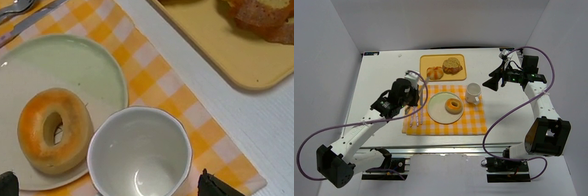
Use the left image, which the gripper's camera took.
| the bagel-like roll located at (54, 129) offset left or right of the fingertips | Left 72 mm |
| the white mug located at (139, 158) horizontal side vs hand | Right |
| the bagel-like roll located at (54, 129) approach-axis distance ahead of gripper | 173 mm |
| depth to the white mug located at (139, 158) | 338 mm |
